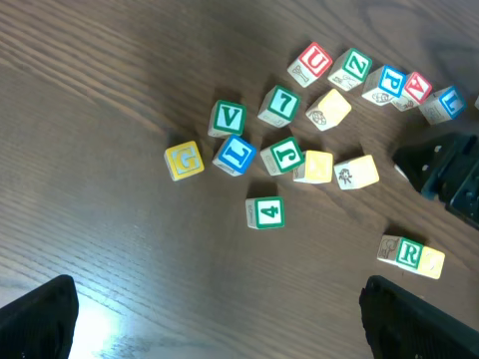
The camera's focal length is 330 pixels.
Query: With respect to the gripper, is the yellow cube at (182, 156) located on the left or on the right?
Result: left
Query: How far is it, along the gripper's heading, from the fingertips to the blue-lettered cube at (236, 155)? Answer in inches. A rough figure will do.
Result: approx. 9 in
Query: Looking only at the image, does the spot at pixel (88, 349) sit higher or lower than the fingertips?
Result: lower
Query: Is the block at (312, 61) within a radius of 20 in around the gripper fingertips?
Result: yes
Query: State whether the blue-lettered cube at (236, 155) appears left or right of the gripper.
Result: right
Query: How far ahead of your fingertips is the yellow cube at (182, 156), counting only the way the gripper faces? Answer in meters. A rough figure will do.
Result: approx. 0.22 m
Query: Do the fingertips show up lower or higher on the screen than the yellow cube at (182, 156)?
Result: lower
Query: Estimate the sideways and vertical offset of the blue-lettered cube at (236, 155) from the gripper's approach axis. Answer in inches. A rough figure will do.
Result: right 1 in / down 2 in
